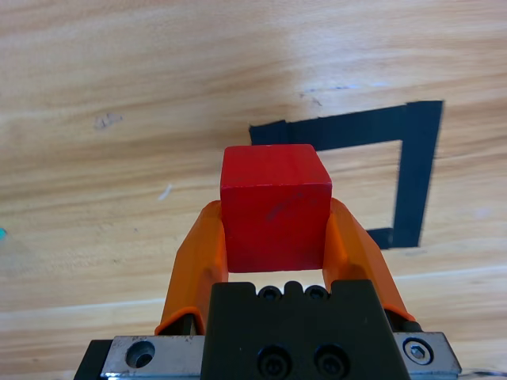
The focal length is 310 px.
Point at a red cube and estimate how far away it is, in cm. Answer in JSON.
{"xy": [275, 207], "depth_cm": 11.2}
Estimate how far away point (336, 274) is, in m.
0.103
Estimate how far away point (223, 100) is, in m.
0.164
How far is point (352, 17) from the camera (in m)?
0.142
